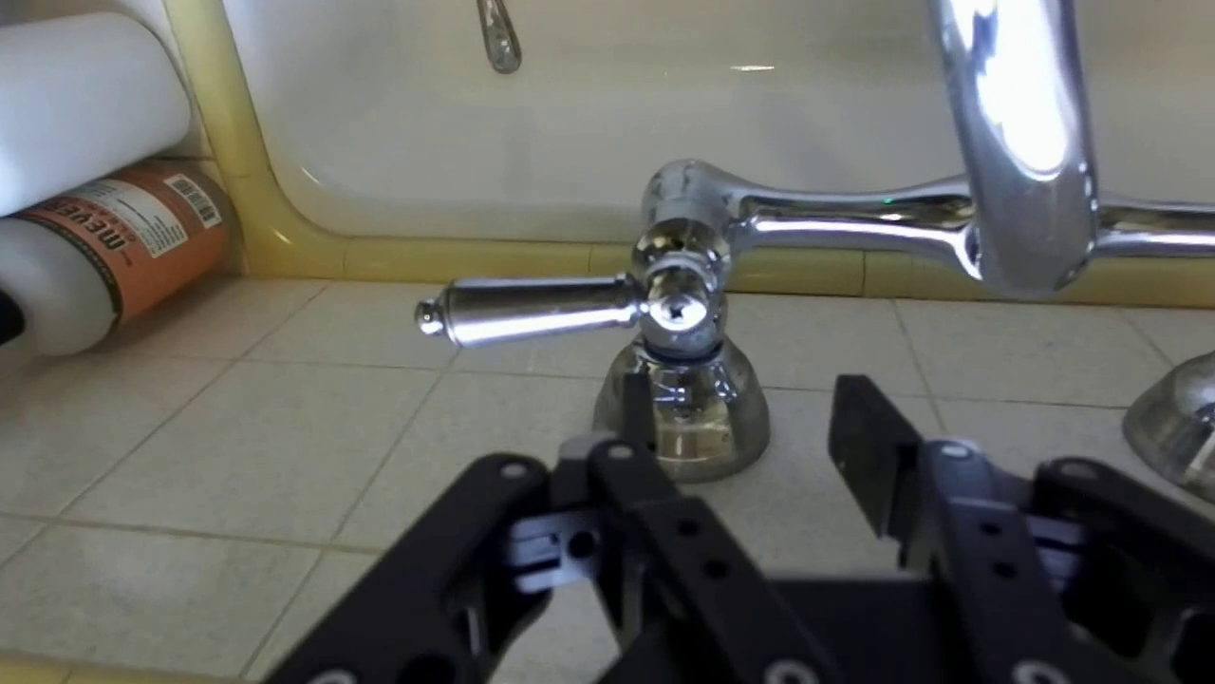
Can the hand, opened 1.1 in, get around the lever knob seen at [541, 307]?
yes
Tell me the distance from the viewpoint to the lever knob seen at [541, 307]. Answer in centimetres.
about 19 cm
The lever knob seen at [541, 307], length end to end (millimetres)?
about 63 mm
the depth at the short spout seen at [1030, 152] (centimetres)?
about 16 cm
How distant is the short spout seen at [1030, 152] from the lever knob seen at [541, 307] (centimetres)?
about 12 cm
